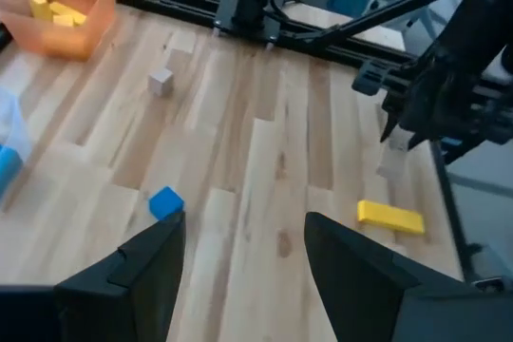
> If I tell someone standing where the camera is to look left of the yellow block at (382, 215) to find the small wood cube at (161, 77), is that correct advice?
yes
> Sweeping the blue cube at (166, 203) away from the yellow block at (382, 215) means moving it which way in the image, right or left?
left
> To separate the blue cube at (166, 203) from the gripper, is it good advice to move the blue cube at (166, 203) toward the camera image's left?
yes
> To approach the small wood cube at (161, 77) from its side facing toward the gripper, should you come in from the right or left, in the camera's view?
right
